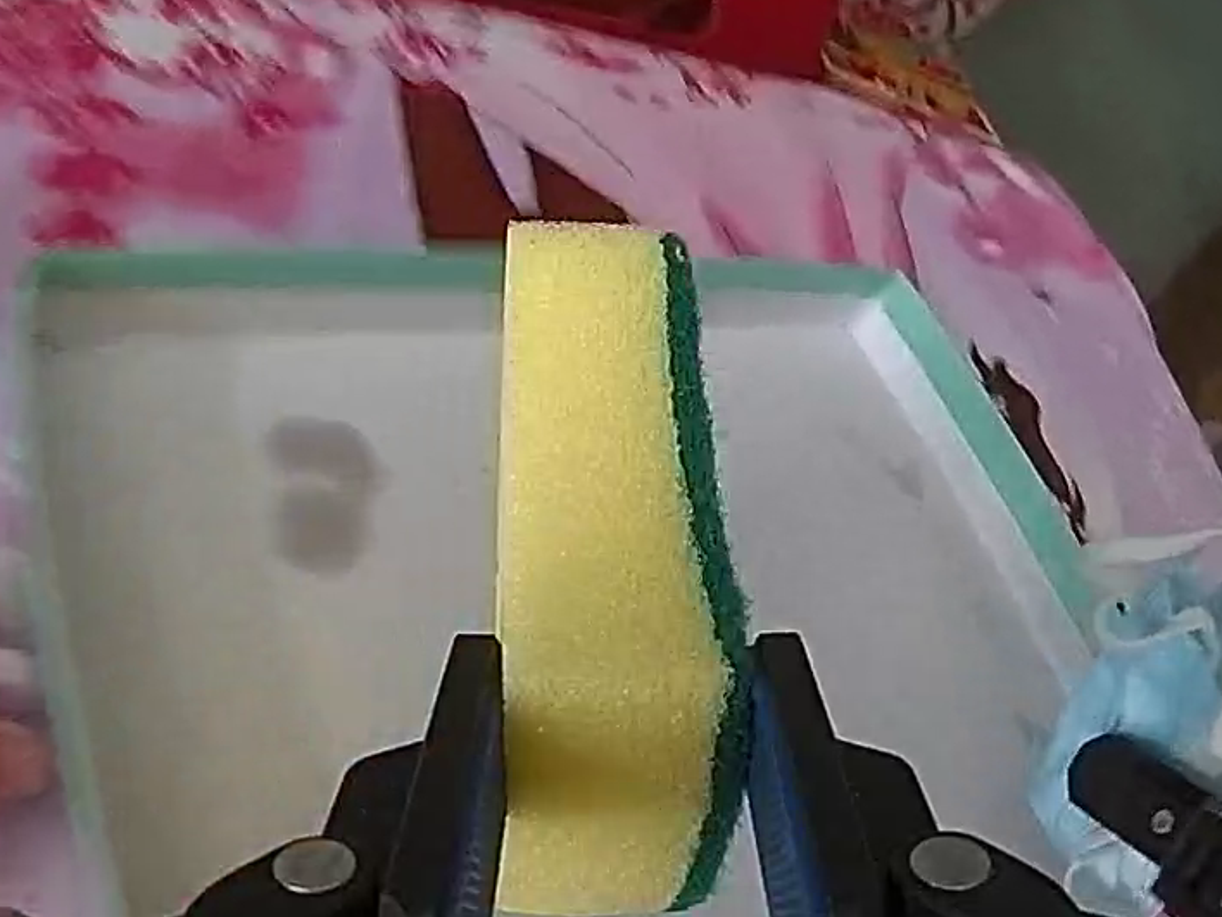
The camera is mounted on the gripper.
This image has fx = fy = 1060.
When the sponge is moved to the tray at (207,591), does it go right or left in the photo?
left
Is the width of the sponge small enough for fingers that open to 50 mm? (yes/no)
yes
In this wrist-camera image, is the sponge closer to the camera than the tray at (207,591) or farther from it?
closer
